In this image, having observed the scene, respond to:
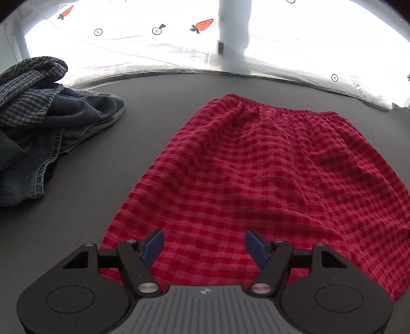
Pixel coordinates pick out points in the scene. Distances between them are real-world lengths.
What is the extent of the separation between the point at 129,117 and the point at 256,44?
1.376 feet

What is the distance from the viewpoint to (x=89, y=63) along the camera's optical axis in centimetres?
48.5

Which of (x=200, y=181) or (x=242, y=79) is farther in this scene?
(x=242, y=79)

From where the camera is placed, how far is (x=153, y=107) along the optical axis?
0.392 m

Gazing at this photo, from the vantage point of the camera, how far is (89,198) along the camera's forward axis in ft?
0.788

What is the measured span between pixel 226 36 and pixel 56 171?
21.45 inches

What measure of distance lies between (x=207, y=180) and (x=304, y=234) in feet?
0.445

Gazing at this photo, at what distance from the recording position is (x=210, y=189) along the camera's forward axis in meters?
0.238

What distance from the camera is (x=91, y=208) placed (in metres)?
0.231

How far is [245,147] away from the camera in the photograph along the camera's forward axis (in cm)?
27.7

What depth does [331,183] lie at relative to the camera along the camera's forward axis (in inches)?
9.29

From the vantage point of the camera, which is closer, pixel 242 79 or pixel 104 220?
pixel 104 220

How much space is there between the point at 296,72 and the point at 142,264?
662 mm

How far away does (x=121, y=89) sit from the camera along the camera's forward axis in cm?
48.2

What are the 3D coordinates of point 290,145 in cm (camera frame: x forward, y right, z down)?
(26.5, 13.1, -6.3)

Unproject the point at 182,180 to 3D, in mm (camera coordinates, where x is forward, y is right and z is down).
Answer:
(240, -27, -9)

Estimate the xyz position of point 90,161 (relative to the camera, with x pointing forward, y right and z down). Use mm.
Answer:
(289, -199, -45)

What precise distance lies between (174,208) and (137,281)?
0.161 m

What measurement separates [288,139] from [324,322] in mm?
271

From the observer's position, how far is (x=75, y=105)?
274 mm

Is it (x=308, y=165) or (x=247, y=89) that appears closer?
(x=308, y=165)

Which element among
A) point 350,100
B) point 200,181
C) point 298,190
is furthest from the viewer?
point 350,100

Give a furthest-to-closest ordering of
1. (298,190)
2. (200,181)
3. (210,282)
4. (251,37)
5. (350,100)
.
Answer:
(350,100) → (251,37) → (200,181) → (298,190) → (210,282)
